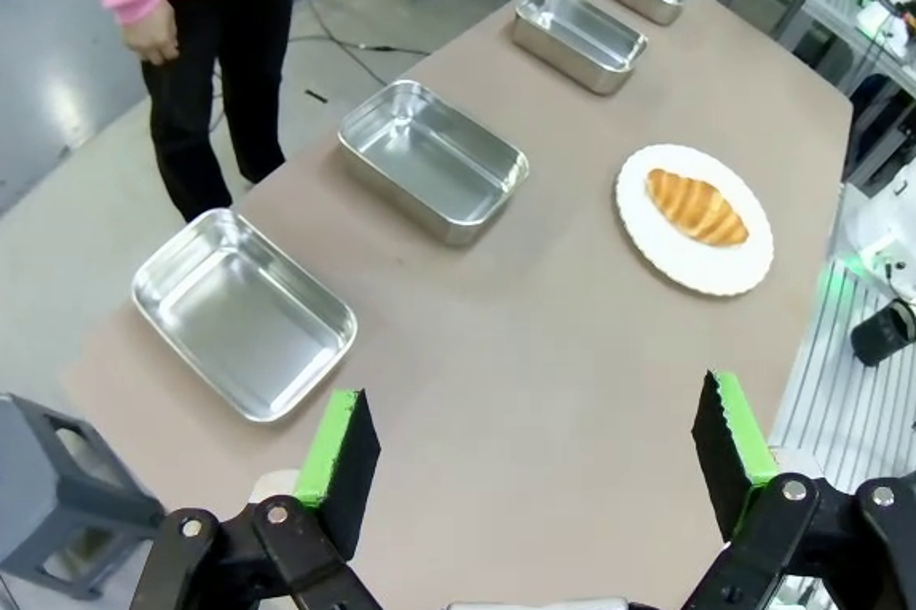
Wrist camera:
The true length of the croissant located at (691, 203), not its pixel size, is 135 millimeters.
